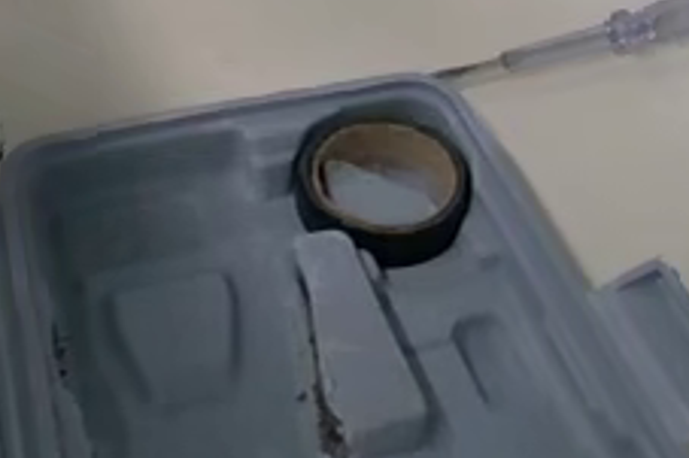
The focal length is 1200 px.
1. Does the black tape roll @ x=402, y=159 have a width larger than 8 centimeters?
No.
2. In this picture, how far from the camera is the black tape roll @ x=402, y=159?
Roughly 11.7 inches.
